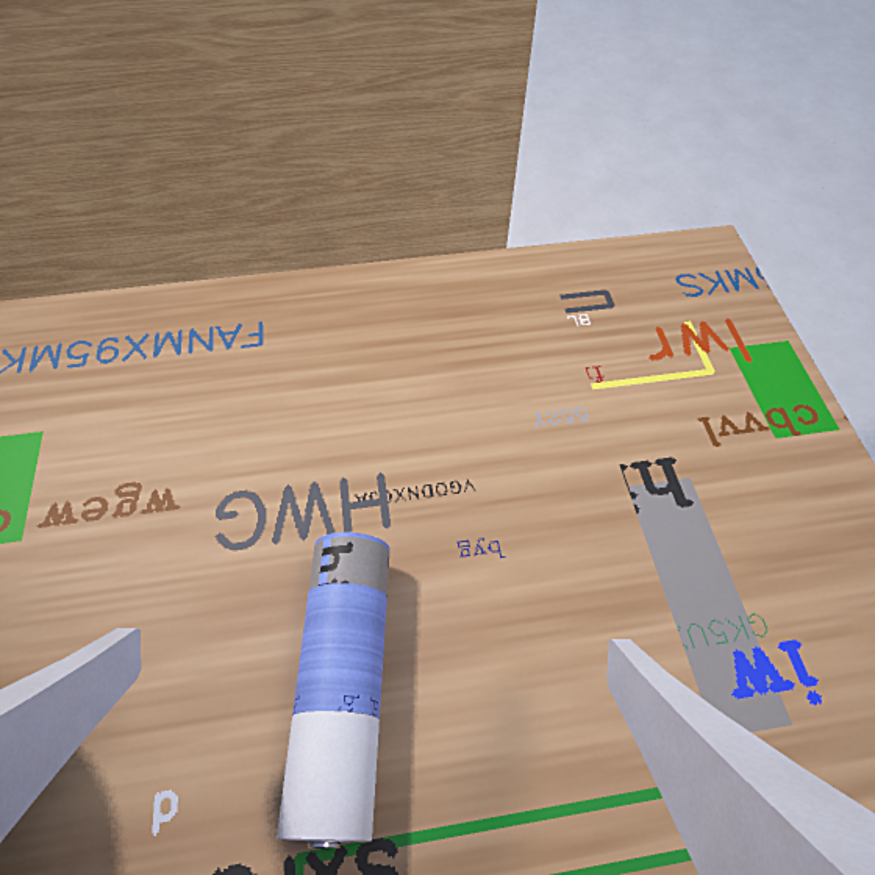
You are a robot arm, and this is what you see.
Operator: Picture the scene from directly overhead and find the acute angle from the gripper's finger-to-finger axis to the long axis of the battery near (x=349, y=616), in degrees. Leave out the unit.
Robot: 90
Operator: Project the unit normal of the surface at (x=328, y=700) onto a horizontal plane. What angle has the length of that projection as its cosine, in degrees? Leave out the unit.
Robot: 86
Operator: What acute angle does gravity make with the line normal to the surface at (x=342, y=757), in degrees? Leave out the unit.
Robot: 21
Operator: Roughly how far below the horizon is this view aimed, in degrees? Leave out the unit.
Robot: 58
